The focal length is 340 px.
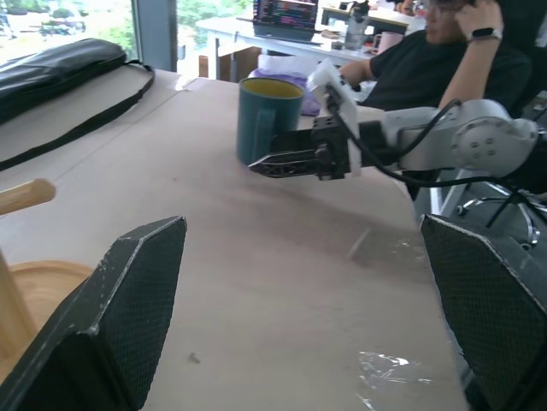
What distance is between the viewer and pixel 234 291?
10.58 inches

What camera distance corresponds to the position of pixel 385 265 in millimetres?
314

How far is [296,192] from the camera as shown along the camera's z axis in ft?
1.291

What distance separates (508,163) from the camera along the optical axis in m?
0.313

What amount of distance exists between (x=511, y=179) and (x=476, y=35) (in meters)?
0.627

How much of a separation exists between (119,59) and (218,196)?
40.4cm

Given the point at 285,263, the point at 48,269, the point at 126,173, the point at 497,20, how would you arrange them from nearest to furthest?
the point at 48,269, the point at 285,263, the point at 126,173, the point at 497,20

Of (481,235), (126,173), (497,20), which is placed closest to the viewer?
(481,235)

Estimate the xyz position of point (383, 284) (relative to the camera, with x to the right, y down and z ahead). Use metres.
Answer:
(0.093, 0.067, 0.294)

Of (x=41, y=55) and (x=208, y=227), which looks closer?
(x=208, y=227)

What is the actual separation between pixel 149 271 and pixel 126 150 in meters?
0.399

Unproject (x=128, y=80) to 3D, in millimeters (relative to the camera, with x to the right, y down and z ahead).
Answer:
(-247, -216, 582)

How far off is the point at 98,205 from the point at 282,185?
19.4 cm

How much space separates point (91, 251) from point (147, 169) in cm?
14.1

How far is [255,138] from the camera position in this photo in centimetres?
39.4

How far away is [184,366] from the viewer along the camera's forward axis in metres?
0.215

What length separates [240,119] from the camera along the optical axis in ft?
1.307

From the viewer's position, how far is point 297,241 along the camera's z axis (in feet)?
1.070

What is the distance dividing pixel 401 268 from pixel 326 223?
0.274ft

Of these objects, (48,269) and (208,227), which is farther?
(208,227)

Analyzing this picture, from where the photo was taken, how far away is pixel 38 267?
0.239 metres

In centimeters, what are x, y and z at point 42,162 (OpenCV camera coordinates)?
(-26.1, -5.0, 38.4)

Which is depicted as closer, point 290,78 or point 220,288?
point 220,288
